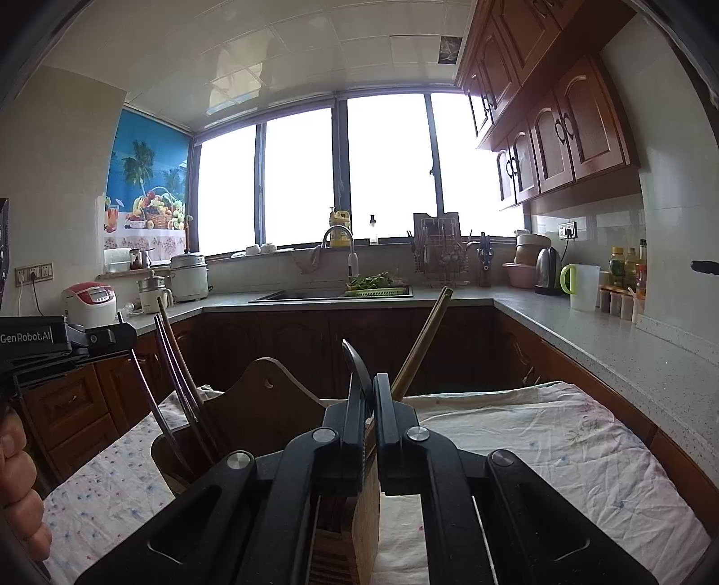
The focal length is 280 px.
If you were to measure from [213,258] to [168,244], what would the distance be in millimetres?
410

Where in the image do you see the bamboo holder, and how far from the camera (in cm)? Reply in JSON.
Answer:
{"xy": [364, 509], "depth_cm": 12.2}

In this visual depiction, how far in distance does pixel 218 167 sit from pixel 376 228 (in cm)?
150.7

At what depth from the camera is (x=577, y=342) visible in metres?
0.48

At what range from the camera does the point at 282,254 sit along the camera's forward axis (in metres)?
1.76

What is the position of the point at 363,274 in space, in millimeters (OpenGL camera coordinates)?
(-10, 206, -1658)

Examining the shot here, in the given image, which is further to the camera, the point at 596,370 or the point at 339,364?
the point at 339,364

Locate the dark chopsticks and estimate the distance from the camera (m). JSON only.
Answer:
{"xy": [179, 371], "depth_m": 0.178}

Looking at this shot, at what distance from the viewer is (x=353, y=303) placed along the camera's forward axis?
117.0 cm

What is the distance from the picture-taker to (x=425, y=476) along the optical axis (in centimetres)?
6.3

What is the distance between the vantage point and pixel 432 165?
5.600ft

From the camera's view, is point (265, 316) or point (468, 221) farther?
point (468, 221)

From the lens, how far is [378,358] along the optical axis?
1213 mm

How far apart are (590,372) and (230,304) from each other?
144.7 centimetres

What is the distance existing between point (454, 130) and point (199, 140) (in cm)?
216.2

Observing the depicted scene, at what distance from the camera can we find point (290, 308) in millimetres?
1212

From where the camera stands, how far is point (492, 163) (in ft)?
4.97

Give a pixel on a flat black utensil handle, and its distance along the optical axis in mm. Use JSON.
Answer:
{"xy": [357, 365], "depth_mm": 114}

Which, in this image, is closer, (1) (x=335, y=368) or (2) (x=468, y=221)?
(1) (x=335, y=368)

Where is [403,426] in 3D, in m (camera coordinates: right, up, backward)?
(0.013, -0.038, -0.084)

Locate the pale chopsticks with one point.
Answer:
(425, 338)
